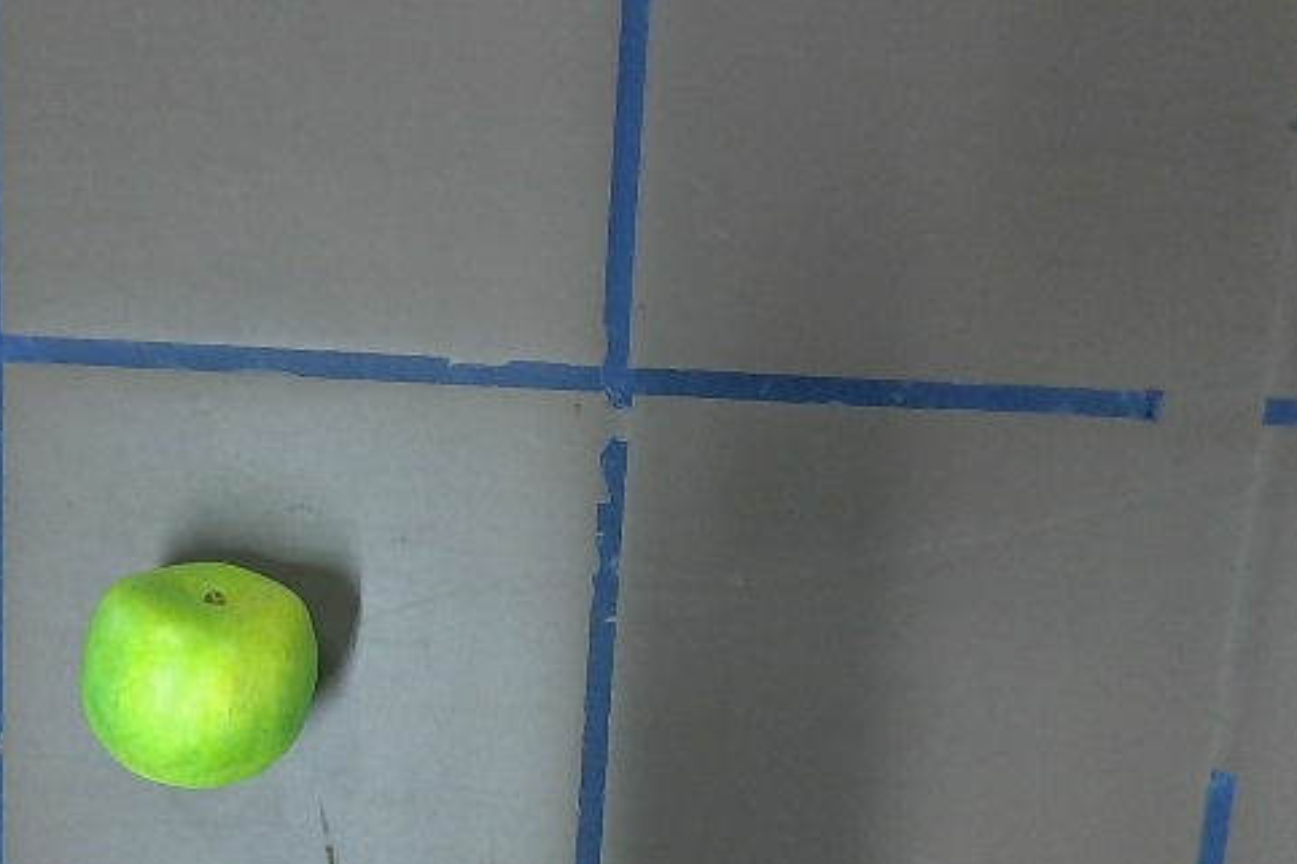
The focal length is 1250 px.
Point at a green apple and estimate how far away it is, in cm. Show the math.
Location: (203, 650)
Endpoints: (82, 675), (316, 675)
Size in pixels = 316 - 82 = 234 px
True size ≈ 7.8 cm
Distance from the camera = focal length * true size / size in pixels = 1250 * 7.8 / 234 = 41.7 cm
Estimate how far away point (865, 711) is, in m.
0.476
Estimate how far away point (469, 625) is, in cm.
47.9
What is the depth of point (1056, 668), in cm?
47.0
